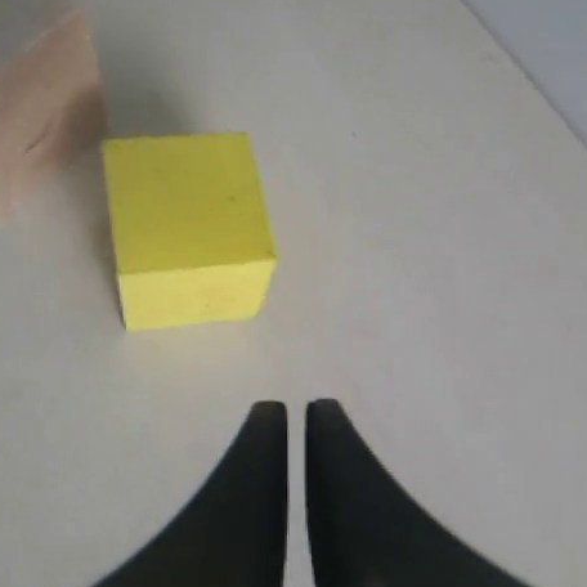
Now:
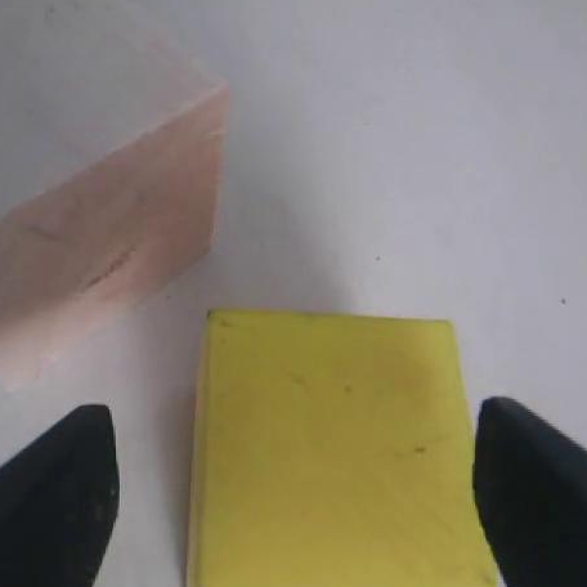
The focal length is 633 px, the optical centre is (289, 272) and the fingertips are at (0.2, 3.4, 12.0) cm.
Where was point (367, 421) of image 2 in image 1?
[198, 186]
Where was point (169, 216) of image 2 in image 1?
[70, 99]
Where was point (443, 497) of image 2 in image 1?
[243, 218]
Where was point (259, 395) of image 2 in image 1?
[135, 176]
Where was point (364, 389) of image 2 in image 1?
[196, 171]
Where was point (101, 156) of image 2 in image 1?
[17, 54]
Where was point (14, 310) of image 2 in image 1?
out of view
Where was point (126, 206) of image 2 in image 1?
[39, 91]
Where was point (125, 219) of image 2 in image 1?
[41, 100]
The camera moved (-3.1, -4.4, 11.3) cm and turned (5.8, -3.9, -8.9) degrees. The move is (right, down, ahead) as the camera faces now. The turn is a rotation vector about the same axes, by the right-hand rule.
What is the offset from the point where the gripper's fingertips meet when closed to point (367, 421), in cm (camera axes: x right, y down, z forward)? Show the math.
In image 1: (198, 186)
Lens distortion: small
With the camera's turn undone = (198, 186) rotated by (-5.8, 3.9, 8.9) degrees = (251, 241)
Disparity in y = 241 − 421 = -180 px
Pixels from centre = 241 − 272 = -31 px
Depth = (focal length × move down − pixels from centre × move ahead) / disparity = (633 × (-4.4) − (-31) × 11.3) / (-180) = (-2785.2 − (-350.3)) / (-180) = -2434.9 / (-180) = 13.5 cm
Right of the camera = (x − centre x) × depth / focal length = (367 − 289) × 13.5 / 633 = 1.7 cm
Down from the camera = (y − centre y) × depth / focal length = (421 − 272) × 13.5 / 633 = 3.2 cm
Offset = (right, down, depth) − fingertips = (1.7, 3.2, 13.5) − (0.2, 3.4, 12.0) = (1.5, -0.2, 1.5) cm
Would closing now pinch that exact spot? no
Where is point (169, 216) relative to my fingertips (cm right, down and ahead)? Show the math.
In image 1: (70, 99)
Lens distortion: small
With the camera's turn undone = (70, 99) rotated by (-5.8, 3.9, 8.9) degrees = (145, 142)
Disparity in y = 142 − 216 = -74 px
Pixels from centre = 142 − 272 = -130 px
Depth = (focal length × move down − pixels from centre × move ahead) / disparity = (633 × (-4.4) − (-130) × 11.3) / (-74) = (-2785.2 − (-1469)) / (-74) = -1316.2 / (-74) = 17.8 cm
Right of the camera = (x − centre x) × depth / focal length = (169 − 289) × 17.8 / 633 = -3.4 cm
Down from the camera = (y − centre y) × depth / focal length = (216 − 272) × 17.8 / 633 = -1.6 cm
Offset = (right, down, depth) − fingertips = (-3.4, -1.6, 17.8) − (0.2, 3.4, 12.0) = (-3.6, -5.0, 5.8) cm
Would closing now pinch that exact spot? no
